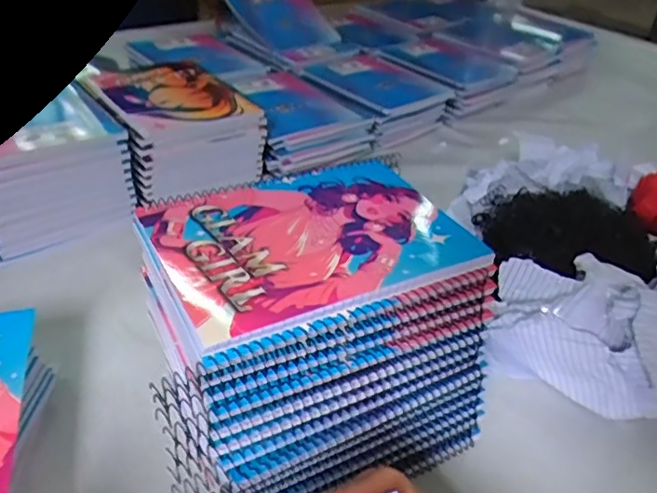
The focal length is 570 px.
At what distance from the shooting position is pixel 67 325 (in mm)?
524

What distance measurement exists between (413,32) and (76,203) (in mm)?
806

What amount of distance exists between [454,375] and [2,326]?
0.339m

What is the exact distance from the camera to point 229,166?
2.244 ft

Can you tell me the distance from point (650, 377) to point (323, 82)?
62.6 cm

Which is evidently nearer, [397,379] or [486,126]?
[397,379]

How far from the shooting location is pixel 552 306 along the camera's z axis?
1.610 feet

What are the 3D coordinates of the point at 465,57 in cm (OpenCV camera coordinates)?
(27.0, -37.2, 112.6)

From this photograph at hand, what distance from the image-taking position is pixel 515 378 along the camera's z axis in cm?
50.5

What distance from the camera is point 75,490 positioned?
39.6 cm

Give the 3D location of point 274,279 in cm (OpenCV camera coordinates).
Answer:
(-3.2, 1.9, 33.5)

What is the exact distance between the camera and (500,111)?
1.012 m

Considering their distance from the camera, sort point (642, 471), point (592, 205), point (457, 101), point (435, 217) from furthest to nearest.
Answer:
1. point (457, 101)
2. point (592, 205)
3. point (642, 471)
4. point (435, 217)

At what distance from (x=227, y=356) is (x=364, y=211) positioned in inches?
6.16

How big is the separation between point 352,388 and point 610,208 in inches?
15.36

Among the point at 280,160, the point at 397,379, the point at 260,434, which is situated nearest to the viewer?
the point at 260,434

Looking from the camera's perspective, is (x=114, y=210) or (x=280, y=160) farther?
(x=280, y=160)

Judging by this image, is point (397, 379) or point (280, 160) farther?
point (280, 160)

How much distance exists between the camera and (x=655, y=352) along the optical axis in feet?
1.431

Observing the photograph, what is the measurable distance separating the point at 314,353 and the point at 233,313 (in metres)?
0.052

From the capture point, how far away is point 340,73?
0.924m

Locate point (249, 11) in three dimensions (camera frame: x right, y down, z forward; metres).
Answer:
(-0.140, -0.418, 1.020)

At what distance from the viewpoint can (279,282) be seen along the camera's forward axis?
1.096 feet
